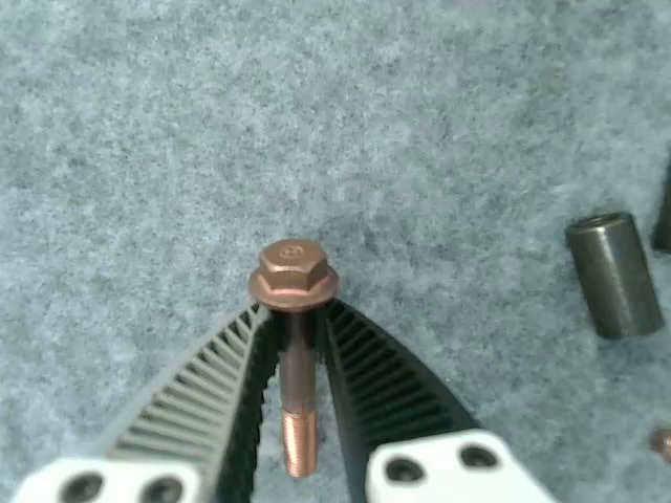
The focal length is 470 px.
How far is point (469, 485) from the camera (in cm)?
7.1
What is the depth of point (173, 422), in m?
0.085
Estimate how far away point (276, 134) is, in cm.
14.8
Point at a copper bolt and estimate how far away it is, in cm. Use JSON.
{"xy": [296, 278], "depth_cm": 11.2}
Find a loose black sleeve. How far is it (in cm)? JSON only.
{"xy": [614, 275], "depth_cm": 13.6}
